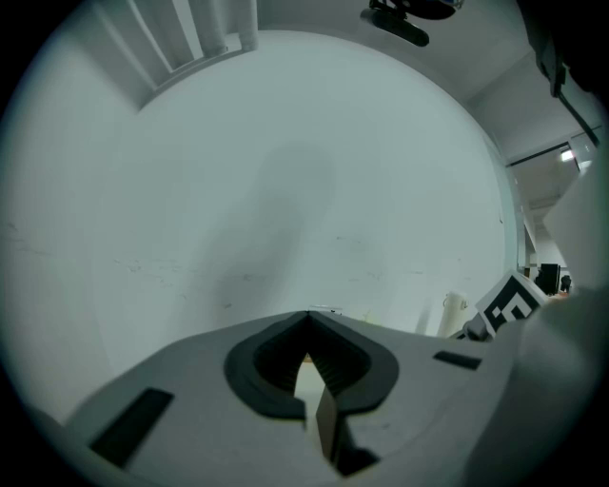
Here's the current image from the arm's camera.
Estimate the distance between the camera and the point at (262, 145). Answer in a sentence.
I'd estimate 0.333 m.
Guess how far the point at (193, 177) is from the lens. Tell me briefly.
Around 0.306 m.
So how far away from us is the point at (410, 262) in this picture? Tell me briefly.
Estimated at 0.370 m.
